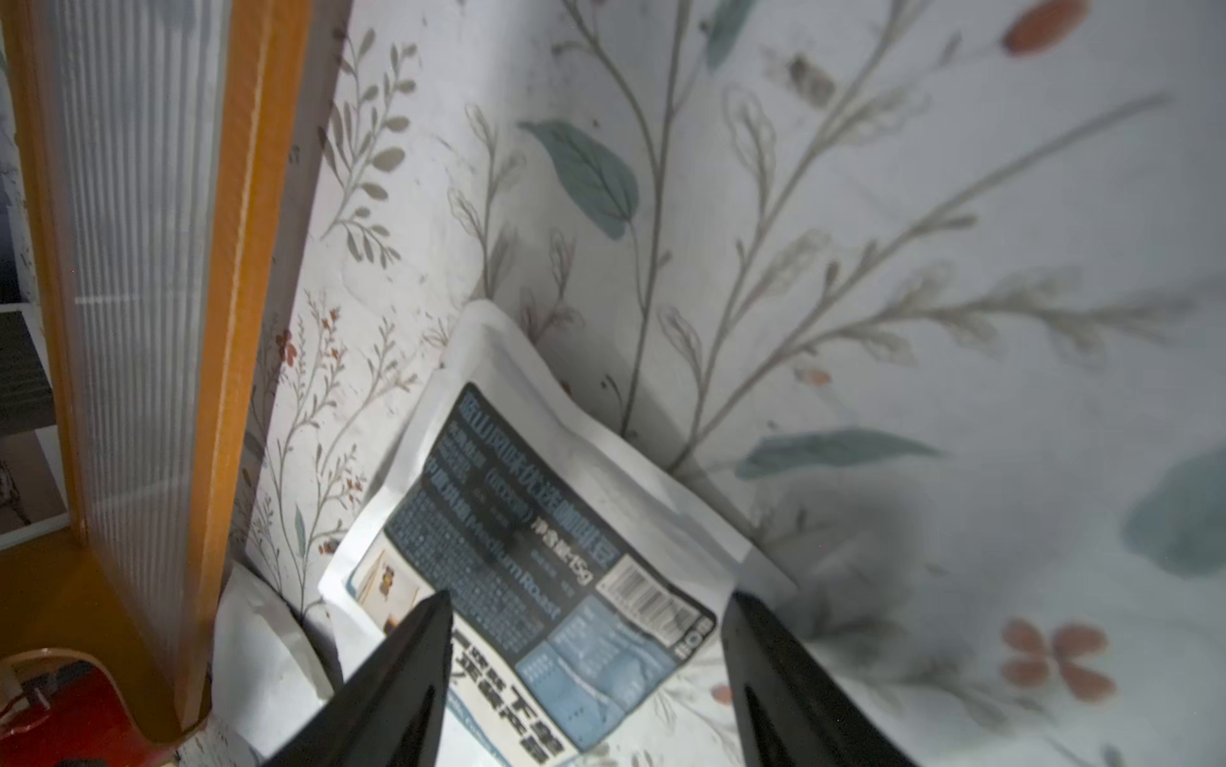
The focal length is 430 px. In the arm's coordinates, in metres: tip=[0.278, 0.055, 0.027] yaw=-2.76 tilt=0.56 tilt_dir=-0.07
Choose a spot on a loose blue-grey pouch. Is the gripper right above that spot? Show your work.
Loose blue-grey pouch: pixel (531, 531)
Where the gripper would land: (617, 592)
Offset right in the picture ≈ -0.023 m
Offset up in the picture ≈ 0.009 m
Picture right, in the arm's axes = (cos(yaw), sin(yaw)) = (cos(-2.76), sin(-2.76)) = (-0.928, -0.372)
Picture up, in the arm's axes = (-sin(yaw), cos(yaw)) = (0.372, -0.928)
Move = offset right × picture right + offset up × picture up = -0.023 × (-0.928, -0.372) + 0.009 × (0.372, -0.928) = (0.025, 0.000) m
Goal = tip + move = (0.278, 0.055) + (0.025, 0.000) = (0.303, 0.055) m
Distance to move = √(0.025² + 0.000²) = 0.025 m
Lined up (within 0.02 m)? 0.025 ≥ 0.02, so no
